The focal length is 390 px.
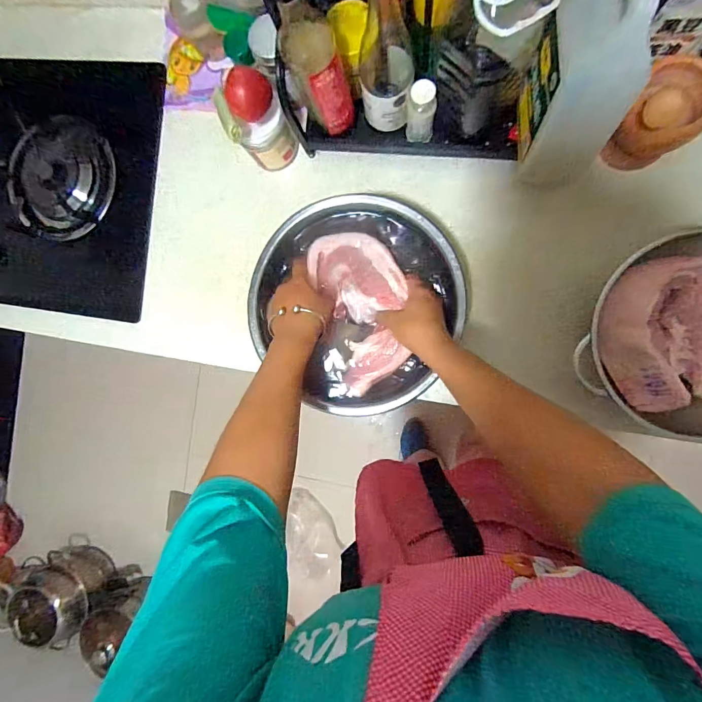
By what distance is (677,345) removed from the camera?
1.670 feet

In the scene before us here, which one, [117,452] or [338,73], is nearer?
[338,73]

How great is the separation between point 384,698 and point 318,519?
125.2 centimetres

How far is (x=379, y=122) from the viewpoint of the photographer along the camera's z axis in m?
0.55

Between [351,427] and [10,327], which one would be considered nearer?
[10,327]

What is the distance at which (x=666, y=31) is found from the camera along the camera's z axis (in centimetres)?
43.6

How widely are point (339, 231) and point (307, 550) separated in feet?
3.79

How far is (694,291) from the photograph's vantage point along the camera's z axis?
19.76 inches

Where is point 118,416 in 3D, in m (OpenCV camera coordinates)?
(-1.204, 0.338, 2.045)

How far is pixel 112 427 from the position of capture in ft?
6.62

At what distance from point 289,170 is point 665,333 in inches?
23.48

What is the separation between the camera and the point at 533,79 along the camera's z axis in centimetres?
46.6

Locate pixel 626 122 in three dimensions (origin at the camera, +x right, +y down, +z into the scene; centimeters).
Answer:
(33.9, -28.1, 48.5)

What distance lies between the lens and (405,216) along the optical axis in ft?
1.74

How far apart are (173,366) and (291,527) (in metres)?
1.32

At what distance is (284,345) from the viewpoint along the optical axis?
18.47 inches

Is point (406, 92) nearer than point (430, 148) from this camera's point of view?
Yes

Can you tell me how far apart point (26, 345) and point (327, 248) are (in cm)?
169.4

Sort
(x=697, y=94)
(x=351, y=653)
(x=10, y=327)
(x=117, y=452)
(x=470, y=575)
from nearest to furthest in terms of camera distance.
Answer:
(x=351, y=653)
(x=470, y=575)
(x=697, y=94)
(x=10, y=327)
(x=117, y=452)

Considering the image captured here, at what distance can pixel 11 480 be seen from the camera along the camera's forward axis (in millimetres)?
1631

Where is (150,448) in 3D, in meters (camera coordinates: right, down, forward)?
(-1.089, 0.527, 2.139)

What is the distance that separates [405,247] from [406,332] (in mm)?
140

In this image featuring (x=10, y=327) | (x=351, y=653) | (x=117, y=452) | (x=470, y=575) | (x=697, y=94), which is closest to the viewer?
(x=351, y=653)
